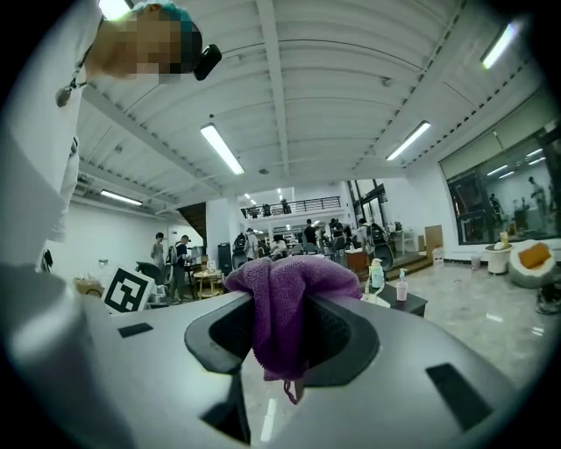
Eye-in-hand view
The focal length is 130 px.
the spot at x=297, y=128 depth estimate (m):
1.83
the spot at x=308, y=169 z distance from camera (m):
3.18
camera depth of the spot at x=358, y=174 (m):
3.30
which farther the spot at x=352, y=134 or the spot at x=181, y=123:
spot at x=352, y=134
camera depth of the spot at x=259, y=155 (m):
2.42
